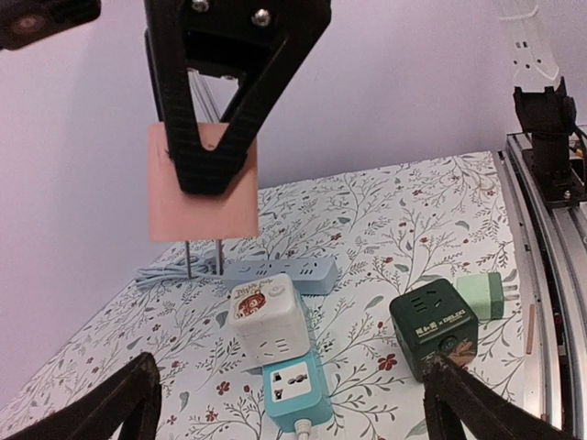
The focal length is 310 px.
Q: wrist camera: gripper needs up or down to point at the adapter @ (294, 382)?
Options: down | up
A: down
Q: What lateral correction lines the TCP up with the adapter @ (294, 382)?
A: 3 mm right
